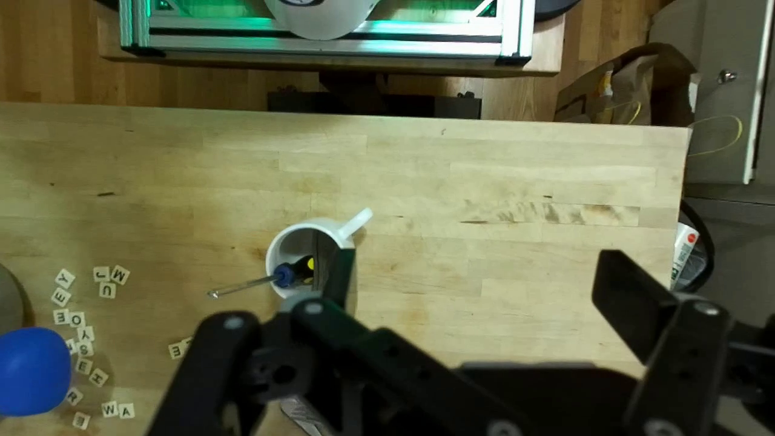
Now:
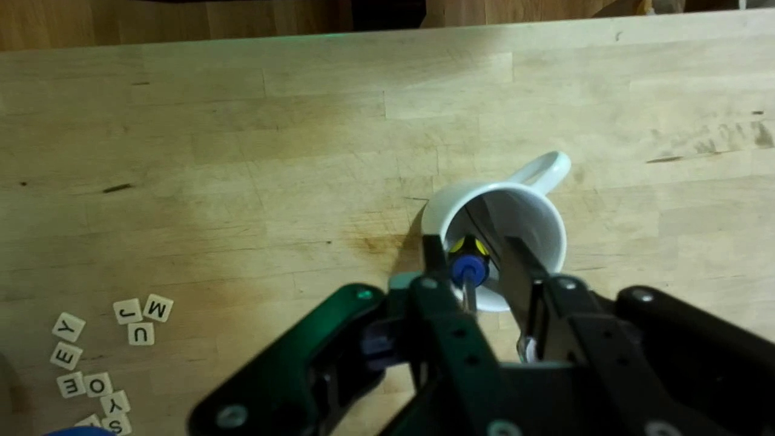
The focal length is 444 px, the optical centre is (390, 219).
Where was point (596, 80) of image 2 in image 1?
[425, 160]
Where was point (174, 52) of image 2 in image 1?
[150, 114]
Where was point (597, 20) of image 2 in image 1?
[429, 119]
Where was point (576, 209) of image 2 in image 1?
[406, 248]
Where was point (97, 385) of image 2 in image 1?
[76, 319]
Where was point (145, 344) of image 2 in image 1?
[108, 297]
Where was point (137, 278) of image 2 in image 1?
[110, 253]
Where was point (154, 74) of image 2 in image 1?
[136, 127]
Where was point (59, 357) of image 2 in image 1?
[56, 297]
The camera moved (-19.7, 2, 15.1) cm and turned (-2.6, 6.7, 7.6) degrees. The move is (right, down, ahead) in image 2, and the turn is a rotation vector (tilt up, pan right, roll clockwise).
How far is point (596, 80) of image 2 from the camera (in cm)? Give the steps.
Same point in image 1: (425, 160)
Lens distortion: small
Without the rotation = (425, 160) rotated by (2.6, -6.7, -7.6) degrees = (364, 139)
Parallax in x = 364 - 596 = -232 px
Pixels from centre = 364 - 390 = -26 px
Depth = (focal length * move right - pixels from centre * move ahead) / parallax = (444 * (-19.7) - (-26) * 15.1) / (-232) = (-8746.8 - (-392.6)) / (-232) = -8354.2 / (-232) = 36.0 cm
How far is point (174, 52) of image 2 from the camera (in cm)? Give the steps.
Same point in image 1: (150, 114)
Lens distortion: small
Without the rotation = (150, 114) rotated by (2.6, -6.7, -7.6) degrees = (60, 123)
Parallax in x = 60 - 174 = -114 px
Pixels from centre = 60 - 390 = -330 px
Depth = (focal length * move right - pixels from centre * move ahead) / parallax = (444 * (-19.7) - (-330) * 15.1) / (-114) = (-8746.8 - (-4983)) / (-114) = -3763.8 / (-114) = 33.0 cm
